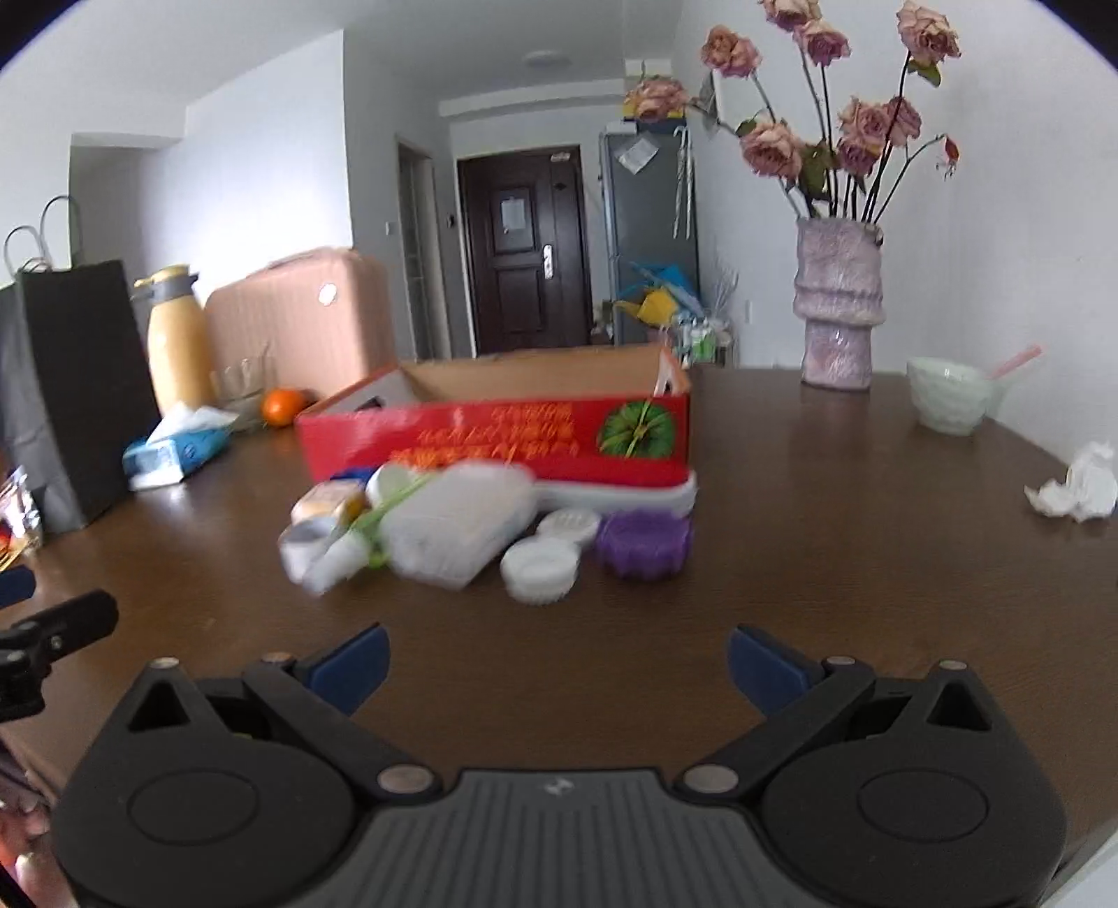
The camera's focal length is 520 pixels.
the depth move for the purple cap at [638, 543] to reach the pink case at [320, 310], relative to the camera, is farther
Measured against the cardboard box at [537, 405], the pink case at [320, 310] falls to the left in the image.
To reach the pink case at [320, 310], the purple cap at [638, 543] would have to move horizontally in the image, toward the left.
The purple cap at [638, 543] is the target; the vertical direction the pink case at [320, 310] needs to travel in the image is down.
In this shot, the vertical image direction of the purple cap at [638, 543] with respect to the cardboard box at [537, 405] is down.
toward the pink case at [320, 310], the camera-relative depth direction for the cardboard box at [537, 405]: farther
